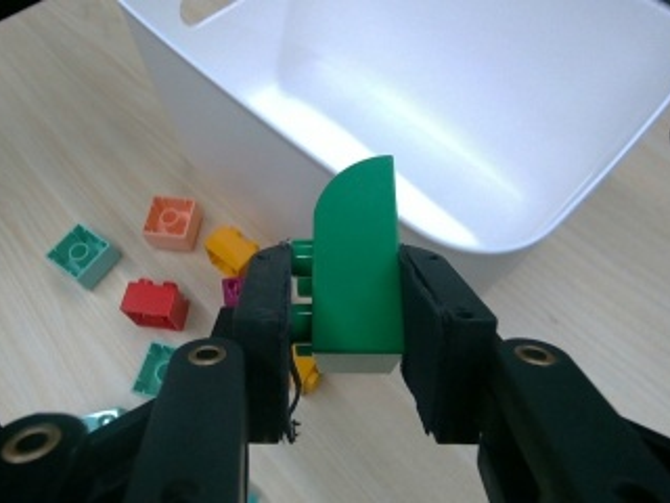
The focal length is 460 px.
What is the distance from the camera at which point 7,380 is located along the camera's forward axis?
0.889 feet

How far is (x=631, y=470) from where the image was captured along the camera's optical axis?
0.165 feet

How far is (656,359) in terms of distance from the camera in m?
0.299

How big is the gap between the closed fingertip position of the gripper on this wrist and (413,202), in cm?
23.9

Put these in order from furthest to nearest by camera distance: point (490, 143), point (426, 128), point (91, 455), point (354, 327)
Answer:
point (426, 128)
point (490, 143)
point (354, 327)
point (91, 455)

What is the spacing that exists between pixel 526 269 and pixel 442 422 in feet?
0.893

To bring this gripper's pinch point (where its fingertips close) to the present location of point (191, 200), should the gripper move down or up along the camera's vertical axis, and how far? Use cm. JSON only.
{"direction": "up", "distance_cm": 4.2}

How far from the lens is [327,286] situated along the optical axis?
9.2 centimetres

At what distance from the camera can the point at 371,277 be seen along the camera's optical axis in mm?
92

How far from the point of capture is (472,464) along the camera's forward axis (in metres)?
0.264

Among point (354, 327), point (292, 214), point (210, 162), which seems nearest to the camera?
point (354, 327)

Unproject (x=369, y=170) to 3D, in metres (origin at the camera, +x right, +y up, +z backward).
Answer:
(0.007, 0.018, -0.100)

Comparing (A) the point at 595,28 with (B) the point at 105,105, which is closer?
(A) the point at 595,28

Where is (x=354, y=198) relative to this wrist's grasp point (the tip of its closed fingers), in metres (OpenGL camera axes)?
(0.003, 0.018, 0.015)

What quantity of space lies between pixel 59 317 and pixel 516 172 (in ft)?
1.093

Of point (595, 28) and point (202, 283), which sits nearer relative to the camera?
point (595, 28)

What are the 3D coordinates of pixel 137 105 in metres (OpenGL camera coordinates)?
(-0.171, 0.126, -0.381)

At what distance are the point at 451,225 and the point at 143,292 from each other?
21.4cm

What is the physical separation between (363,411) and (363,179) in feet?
0.683

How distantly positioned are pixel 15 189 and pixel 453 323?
381 mm

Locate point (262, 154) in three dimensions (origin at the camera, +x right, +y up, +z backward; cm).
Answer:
(-3.4, 4.5, -21.0)

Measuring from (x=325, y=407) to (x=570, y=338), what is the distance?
0.537 feet

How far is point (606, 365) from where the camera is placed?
29.5 cm

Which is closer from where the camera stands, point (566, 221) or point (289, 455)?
point (289, 455)

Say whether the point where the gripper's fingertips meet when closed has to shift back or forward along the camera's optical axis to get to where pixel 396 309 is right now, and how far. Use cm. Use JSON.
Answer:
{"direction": "back", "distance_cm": 2.2}

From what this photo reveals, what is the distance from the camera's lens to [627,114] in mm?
250

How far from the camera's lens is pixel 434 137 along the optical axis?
14.43 inches
